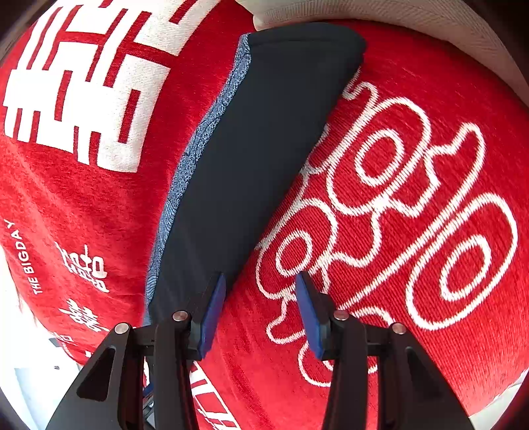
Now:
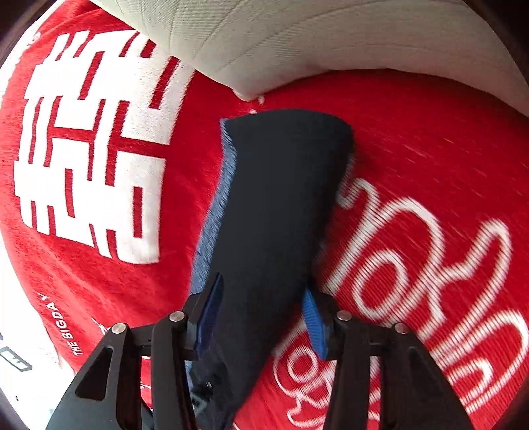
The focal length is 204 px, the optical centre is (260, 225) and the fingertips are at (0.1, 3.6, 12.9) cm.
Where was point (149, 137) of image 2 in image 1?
[161, 46]
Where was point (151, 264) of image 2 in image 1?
[129, 173]
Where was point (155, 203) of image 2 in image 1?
[149, 109]
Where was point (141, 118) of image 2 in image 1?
[158, 29]
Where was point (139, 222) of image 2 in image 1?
[127, 126]
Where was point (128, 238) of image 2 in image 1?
[112, 142]
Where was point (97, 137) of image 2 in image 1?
[108, 41]
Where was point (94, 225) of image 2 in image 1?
[80, 127]
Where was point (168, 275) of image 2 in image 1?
[143, 189]
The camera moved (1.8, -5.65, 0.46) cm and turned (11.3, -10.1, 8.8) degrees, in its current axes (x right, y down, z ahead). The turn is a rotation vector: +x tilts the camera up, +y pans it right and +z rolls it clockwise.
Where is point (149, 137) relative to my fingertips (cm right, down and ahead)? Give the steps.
In image 1: (161, 46)
Lens distortion: too large to triangulate
Depth ≈ 21.0 cm
Right of the camera ≈ -13.8 cm
Down from the camera ≈ -11.0 cm
From the fingertips = (right, down, depth) − fingertips = (-13.8, -11.0, 21.0) − (0.1, 3.6, 12.9) = (-13.9, -14.6, 8.1) cm
Between the fingers? no
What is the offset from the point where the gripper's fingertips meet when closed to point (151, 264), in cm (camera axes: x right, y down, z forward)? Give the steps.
In image 1: (129, 173)
Lens distortion: too large to triangulate
Depth ≈ 28.5 cm
Right of the camera ≈ -17.1 cm
Down from the camera ≈ 6.1 cm
From the fingertips = (right, down, depth) − fingertips = (-17.1, 6.1, 28.5) − (0.1, 3.6, 12.9) = (-17.2, 2.5, 15.6) cm
Between the fingers? no
